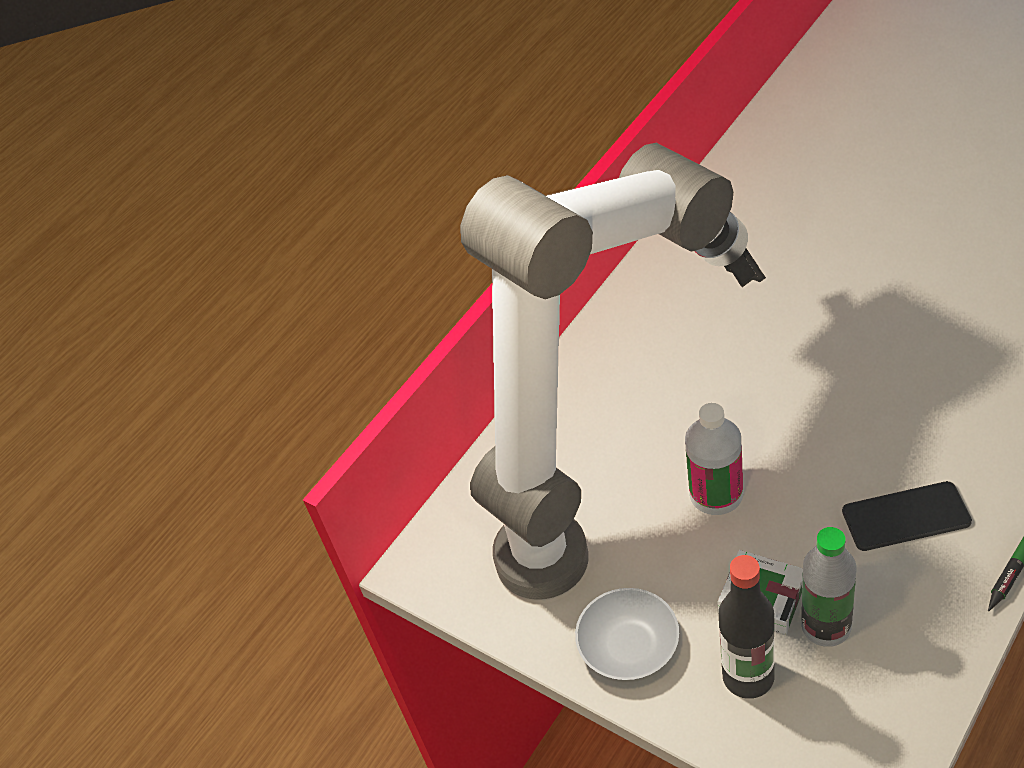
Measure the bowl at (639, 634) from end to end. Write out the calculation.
Real size ≈ 12.2 cm
Edge pixels: (575, 634), (678, 634)
Size in the image = 678 − 575 = 103 px
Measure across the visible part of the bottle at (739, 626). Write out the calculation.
Real size ≈ 5.8 cm
Edge pixels: (719, 628), (774, 625)
Size in the image = √((774 − 719)² + (628 − 625)²) = 55 px
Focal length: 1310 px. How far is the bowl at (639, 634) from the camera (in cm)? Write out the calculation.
Depth = focal length × real size / size in the image = 1310 × 12.2 / 103 = 155.2 cm
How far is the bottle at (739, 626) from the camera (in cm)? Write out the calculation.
Depth = focal length × real size / size in the image = 1310 × 5.8 / 55 = 138.1 cm
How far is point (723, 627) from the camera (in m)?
1.41
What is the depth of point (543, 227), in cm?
125.2
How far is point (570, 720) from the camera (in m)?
2.45
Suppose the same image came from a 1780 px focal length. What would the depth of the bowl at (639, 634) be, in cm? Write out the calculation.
Depth = focal length × real size / size in the image = 1780 × 12.2 / 103 = 210.8 cm
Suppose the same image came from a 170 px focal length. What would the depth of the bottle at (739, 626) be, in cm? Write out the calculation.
Depth = focal length × real size / size in the image = 170 × 5.8 / 55 = 17.9 cm
